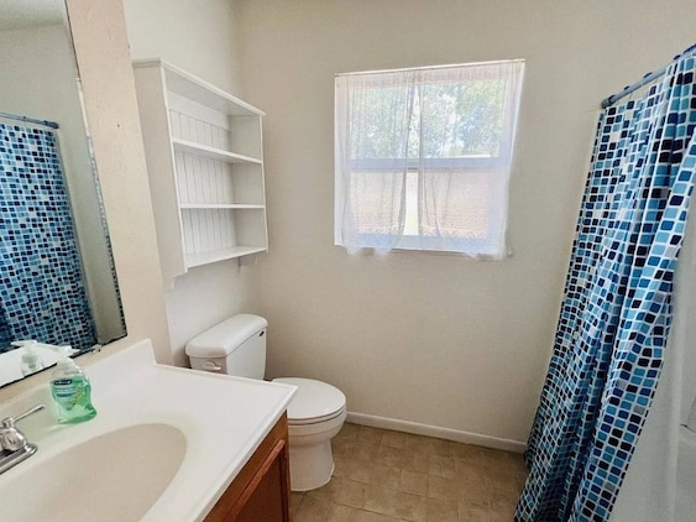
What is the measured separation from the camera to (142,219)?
3.46 feet

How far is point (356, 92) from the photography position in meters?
1.57

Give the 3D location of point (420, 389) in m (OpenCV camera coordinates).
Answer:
(0.45, 0.79, 1.84)

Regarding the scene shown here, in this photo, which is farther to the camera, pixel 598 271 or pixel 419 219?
pixel 419 219

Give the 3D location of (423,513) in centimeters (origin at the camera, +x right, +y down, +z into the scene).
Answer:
(36, 119, 141)

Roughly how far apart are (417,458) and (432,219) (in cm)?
136

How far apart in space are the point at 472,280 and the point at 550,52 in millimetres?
1116

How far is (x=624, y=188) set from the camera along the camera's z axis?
3.34ft

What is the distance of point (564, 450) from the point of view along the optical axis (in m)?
1.19

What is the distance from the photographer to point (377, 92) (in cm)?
154

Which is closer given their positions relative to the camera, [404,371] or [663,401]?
[663,401]

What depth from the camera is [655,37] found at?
4.00 ft

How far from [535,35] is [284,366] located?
2280 mm

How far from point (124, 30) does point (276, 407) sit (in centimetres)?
124

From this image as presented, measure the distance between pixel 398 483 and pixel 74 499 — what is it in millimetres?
1379

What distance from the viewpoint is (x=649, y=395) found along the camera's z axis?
0.90 metres

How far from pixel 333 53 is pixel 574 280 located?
5.44 feet

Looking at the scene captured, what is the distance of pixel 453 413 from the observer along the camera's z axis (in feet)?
5.96

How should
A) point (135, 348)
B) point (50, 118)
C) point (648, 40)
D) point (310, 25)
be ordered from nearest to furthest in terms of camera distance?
point (50, 118)
point (135, 348)
point (648, 40)
point (310, 25)

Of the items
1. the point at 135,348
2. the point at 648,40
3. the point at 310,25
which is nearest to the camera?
the point at 135,348

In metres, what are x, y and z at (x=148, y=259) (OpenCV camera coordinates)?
(-0.68, -0.01, 1.08)

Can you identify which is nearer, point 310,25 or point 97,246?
point 97,246

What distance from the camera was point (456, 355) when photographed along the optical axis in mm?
1737
